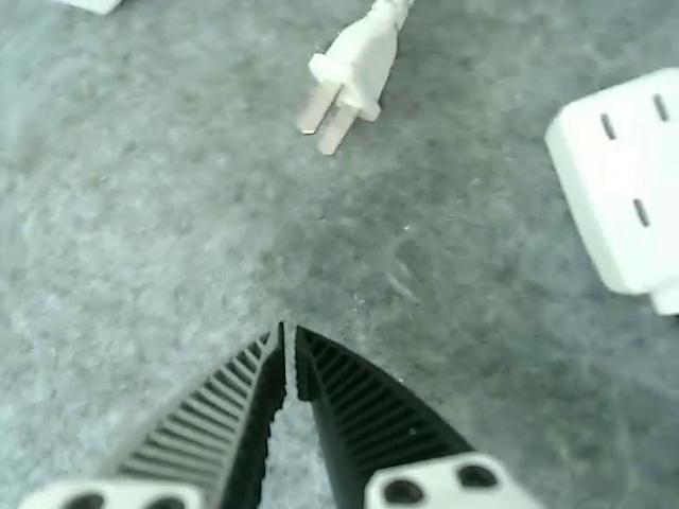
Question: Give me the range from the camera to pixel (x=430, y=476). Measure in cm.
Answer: ~7.2 centimetres.

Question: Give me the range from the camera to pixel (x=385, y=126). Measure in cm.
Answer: ~11.9 centimetres.

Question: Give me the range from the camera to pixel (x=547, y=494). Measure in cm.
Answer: ~12.5 centimetres.

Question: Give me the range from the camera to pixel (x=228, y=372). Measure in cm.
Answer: ~10.2 centimetres.

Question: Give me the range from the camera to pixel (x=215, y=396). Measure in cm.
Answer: ~9.4 centimetres.

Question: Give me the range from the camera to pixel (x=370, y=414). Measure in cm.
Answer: ~9.2 centimetres.

